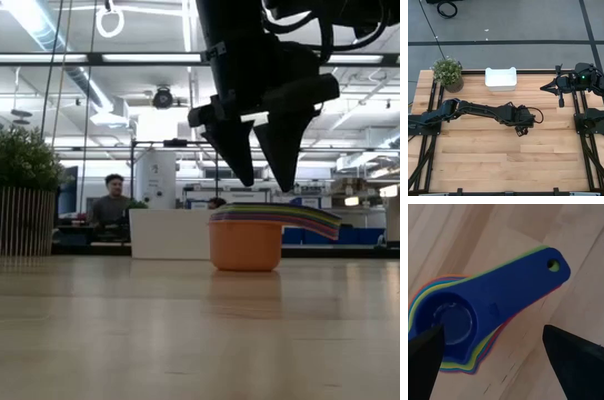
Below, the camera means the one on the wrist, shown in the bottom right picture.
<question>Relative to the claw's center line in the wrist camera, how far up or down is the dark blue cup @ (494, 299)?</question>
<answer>up: 15 mm</answer>
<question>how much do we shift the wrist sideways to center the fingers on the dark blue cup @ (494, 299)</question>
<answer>left: 1 mm</answer>
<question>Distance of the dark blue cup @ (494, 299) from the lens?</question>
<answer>~127 mm</answer>
